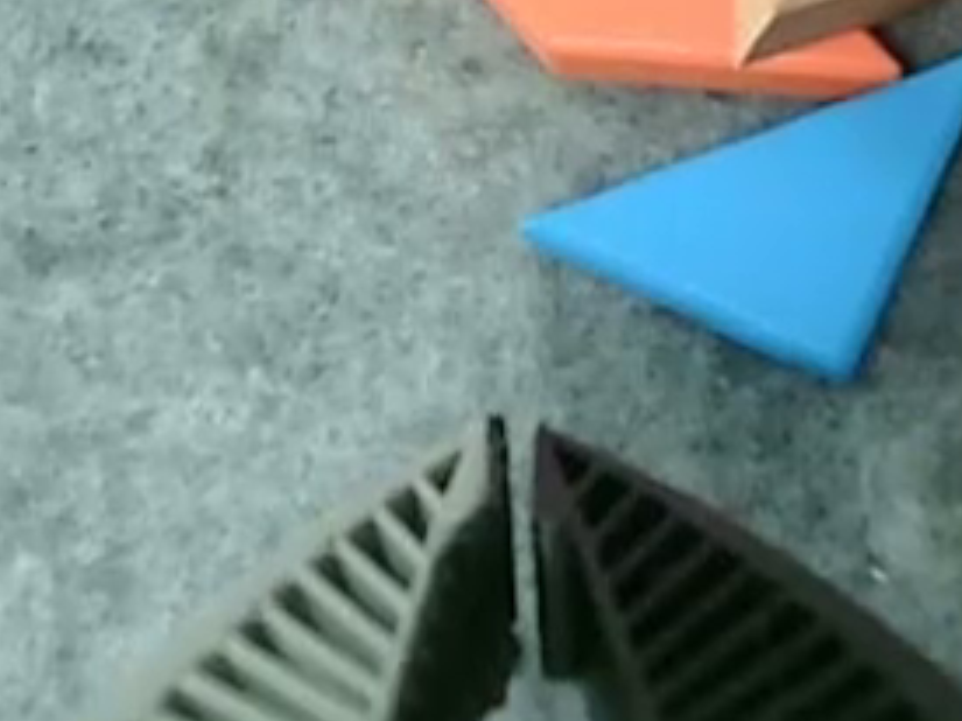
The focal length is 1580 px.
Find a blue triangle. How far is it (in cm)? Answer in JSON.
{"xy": [774, 239], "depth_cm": 14.6}
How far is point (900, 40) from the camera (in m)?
0.160
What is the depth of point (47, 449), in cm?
15.8
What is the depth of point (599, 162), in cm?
16.1
